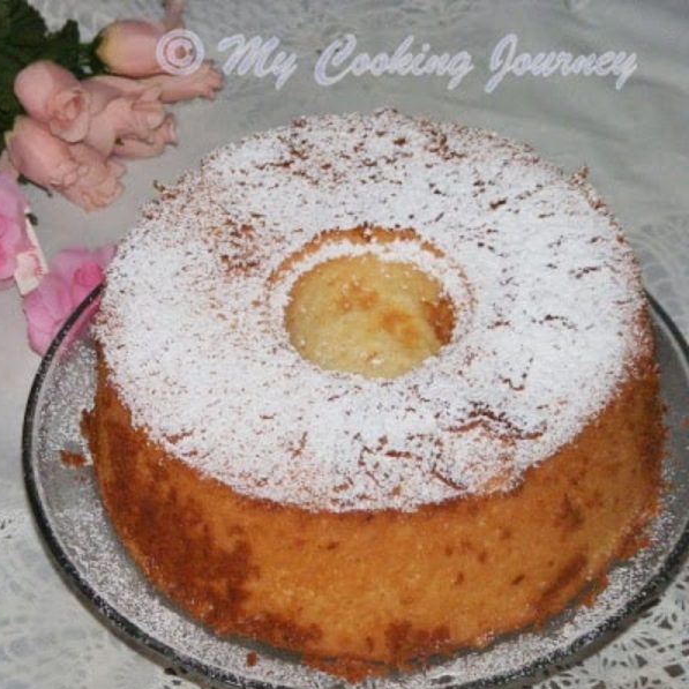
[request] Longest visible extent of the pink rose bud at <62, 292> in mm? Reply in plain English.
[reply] That's around 59 mm.
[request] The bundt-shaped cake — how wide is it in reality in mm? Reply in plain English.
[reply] 228 mm
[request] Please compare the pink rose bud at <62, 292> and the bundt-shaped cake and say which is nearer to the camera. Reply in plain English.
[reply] The bundt-shaped cake, it seems.
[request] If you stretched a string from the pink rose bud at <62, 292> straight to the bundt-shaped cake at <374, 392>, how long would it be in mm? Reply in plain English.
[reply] Roughly 242 mm in a straight line.
